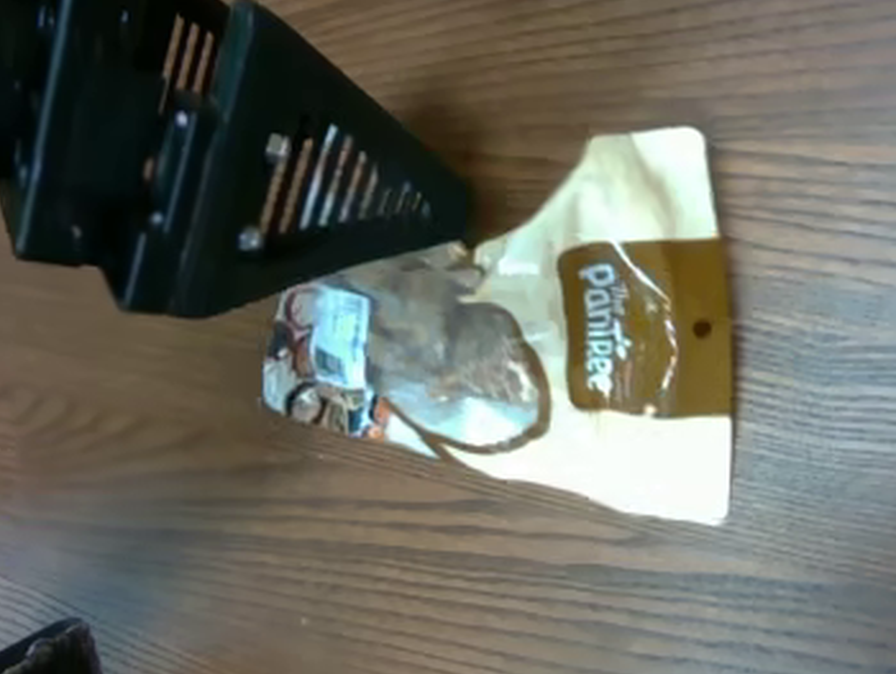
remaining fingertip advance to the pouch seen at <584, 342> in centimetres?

23.1 cm

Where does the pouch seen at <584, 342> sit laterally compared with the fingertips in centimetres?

3.2 cm to the right

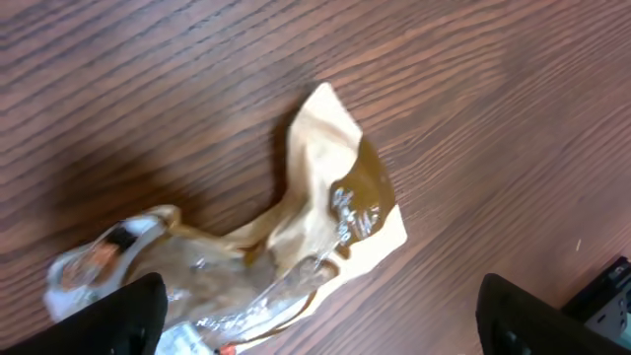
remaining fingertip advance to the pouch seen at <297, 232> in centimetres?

8.3 cm

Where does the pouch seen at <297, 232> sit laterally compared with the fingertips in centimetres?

1.1 cm to the left

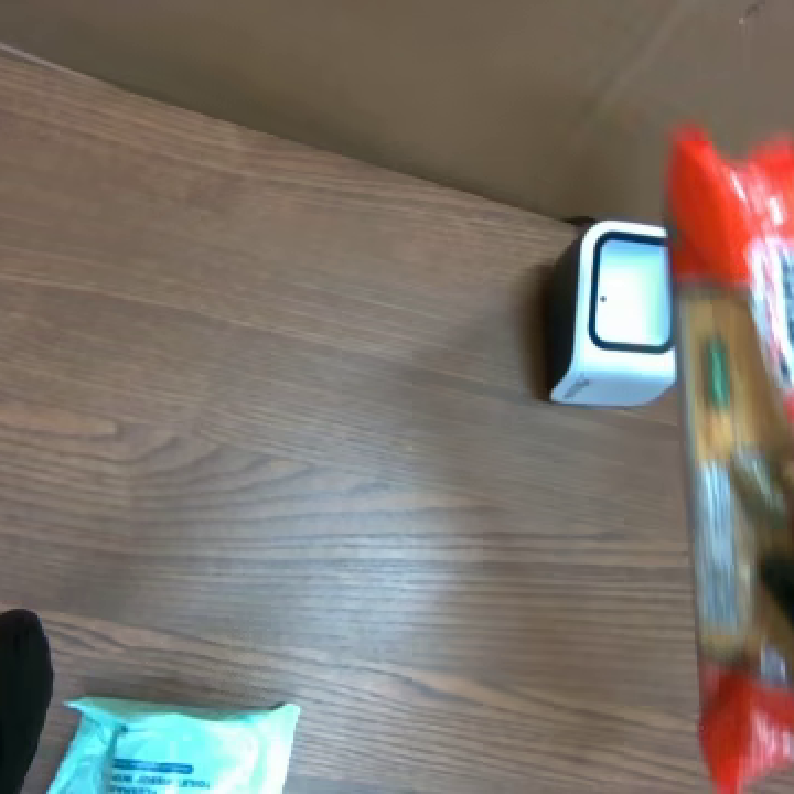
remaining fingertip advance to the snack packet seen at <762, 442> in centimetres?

17.9 cm

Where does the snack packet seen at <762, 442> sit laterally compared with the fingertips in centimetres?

13.8 cm to the right

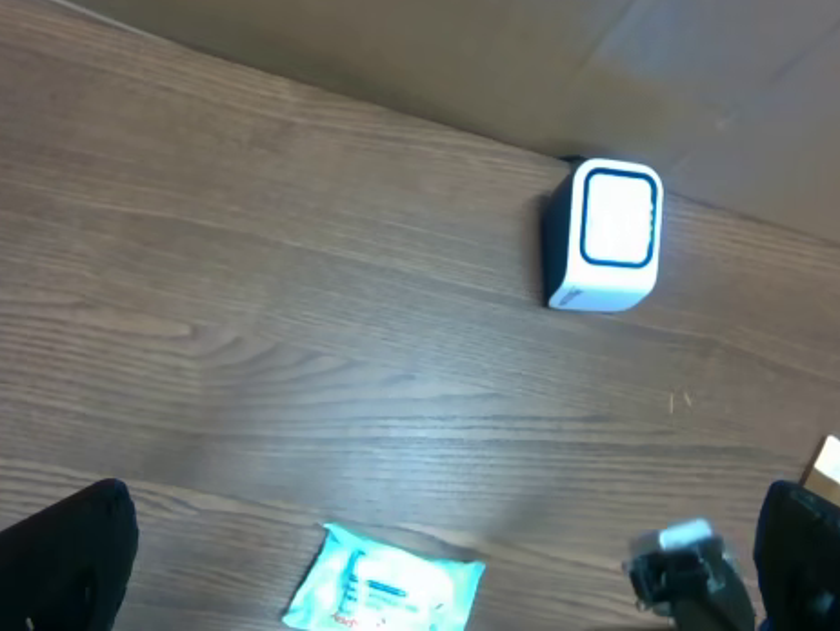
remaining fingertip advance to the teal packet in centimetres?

24.3 cm

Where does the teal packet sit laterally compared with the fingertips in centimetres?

4.3 cm to the left

